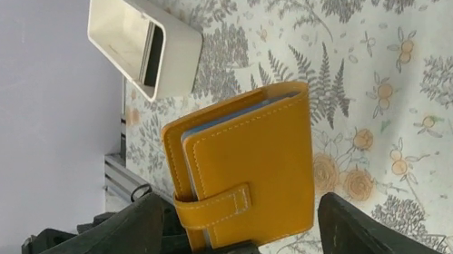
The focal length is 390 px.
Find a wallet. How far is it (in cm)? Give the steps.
Pixel: (237, 145)
Edges: (174, 182), (312, 155)
Size in pixels = √((312 - 174)² + (182 - 155)²) = 141 px
Real size ≈ 7.7 cm
Distance from the camera = focal length · real size / size in pixels = 390 · 7.7 / 141 = 21.3 cm
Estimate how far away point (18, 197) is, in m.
0.747
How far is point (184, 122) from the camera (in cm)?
19.9
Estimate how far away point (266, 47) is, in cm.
41.1
